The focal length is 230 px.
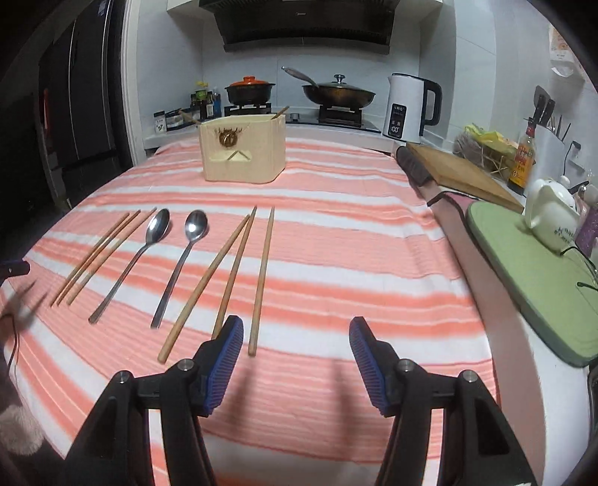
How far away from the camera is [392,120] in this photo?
23.92 inches

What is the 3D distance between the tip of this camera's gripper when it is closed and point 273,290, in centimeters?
10.1

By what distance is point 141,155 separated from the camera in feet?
2.595

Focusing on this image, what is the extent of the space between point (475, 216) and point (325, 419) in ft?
0.888

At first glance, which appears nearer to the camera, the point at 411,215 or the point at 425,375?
the point at 425,375

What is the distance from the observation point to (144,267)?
243 mm

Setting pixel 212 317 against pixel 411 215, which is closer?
pixel 212 317

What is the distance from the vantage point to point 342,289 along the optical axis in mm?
228

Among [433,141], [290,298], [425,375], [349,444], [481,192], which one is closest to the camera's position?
[425,375]

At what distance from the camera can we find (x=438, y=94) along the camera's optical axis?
48.5 cm

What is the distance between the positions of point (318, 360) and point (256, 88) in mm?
1071

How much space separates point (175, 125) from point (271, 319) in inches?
42.69

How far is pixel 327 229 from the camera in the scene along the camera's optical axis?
1.011 feet

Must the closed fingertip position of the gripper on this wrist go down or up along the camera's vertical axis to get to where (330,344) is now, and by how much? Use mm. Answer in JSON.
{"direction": "down", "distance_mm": 36}

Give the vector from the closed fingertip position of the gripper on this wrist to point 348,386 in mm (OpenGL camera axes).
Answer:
(39, -60, -21)

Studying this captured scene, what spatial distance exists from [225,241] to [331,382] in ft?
0.691

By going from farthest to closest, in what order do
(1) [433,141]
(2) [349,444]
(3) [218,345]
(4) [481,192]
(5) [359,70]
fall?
(5) [359,70] > (1) [433,141] > (4) [481,192] > (2) [349,444] > (3) [218,345]

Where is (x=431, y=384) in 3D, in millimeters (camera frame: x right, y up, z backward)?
(48, -44, -61)

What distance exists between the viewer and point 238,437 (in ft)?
0.385

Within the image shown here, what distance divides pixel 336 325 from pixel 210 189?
35.7 centimetres

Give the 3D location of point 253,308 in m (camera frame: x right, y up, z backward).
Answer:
(-0.038, -0.046, -0.209)

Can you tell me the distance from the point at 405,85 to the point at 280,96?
2.663 feet

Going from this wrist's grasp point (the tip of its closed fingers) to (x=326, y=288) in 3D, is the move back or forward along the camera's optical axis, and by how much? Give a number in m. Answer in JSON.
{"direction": "forward", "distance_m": 0.099}

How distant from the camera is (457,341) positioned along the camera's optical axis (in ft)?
0.542

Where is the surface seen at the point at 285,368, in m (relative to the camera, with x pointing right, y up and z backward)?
(-0.007, -0.085, -0.164)

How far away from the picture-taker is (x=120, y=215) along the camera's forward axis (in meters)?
0.345

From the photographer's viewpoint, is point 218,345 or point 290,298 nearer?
point 218,345
